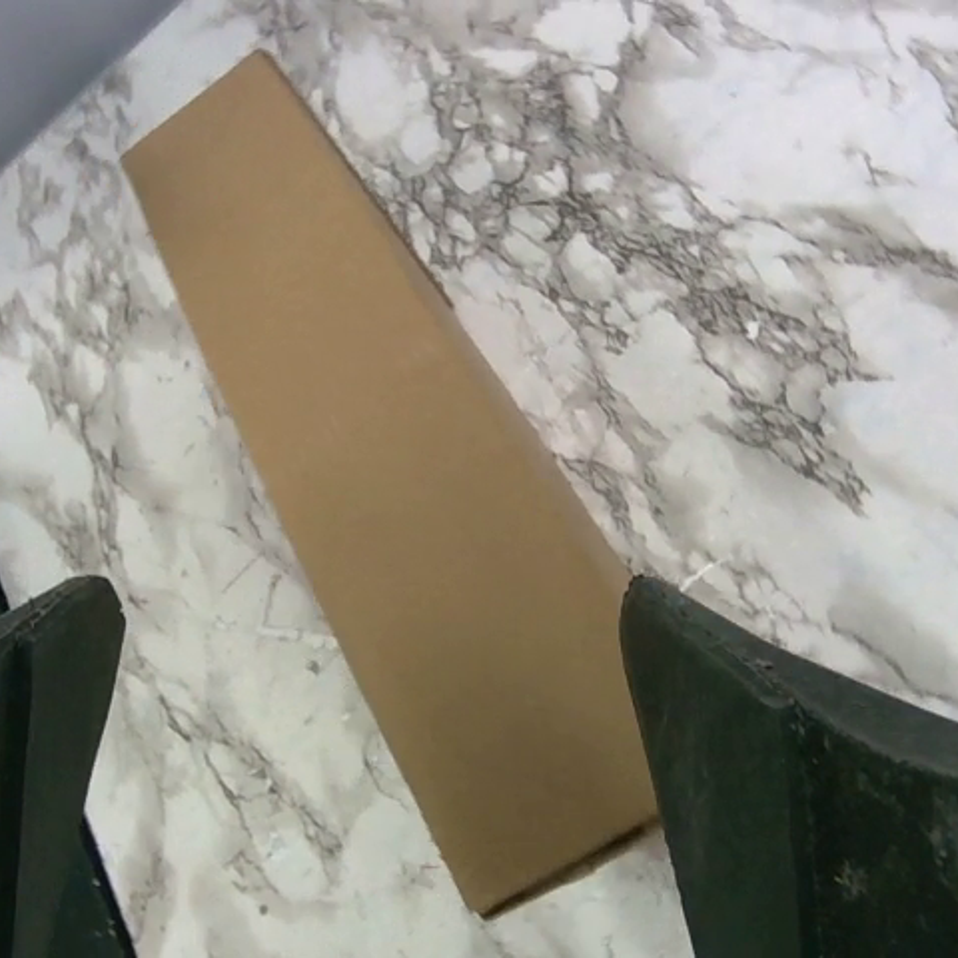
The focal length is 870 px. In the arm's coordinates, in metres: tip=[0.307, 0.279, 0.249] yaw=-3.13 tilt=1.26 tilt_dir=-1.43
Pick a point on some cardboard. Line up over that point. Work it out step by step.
Cardboard: pixel (466, 573)
Where the gripper would land: (466, 645)
Offset right in the image ≈ 0.000 m
Offset up in the image ≈ 0.016 m
Image right, in the arm's axes = (cos(yaw), sin(yaw)) = (cos(-3.13), sin(-3.13)) = (-1.000, -0.012)
Image up, in the arm's axes = (-sin(yaw), cos(yaw)) = (0.012, -1.000)
Move = offset right * image right + offset up * image up = 0.000 * (-1.000, -0.012) + 0.016 * (0.012, -1.000) = (0.000, -0.016) m
Goal = tip + move = (0.307, 0.279) + (0.000, -0.016) = (0.307, 0.263) m
Length of the move = sqrt(0.000^2 + (-0.016)^2) = 0.016 m
Lined up to begin with (within 0.02 m)? 0.016 < 0.02, so yes
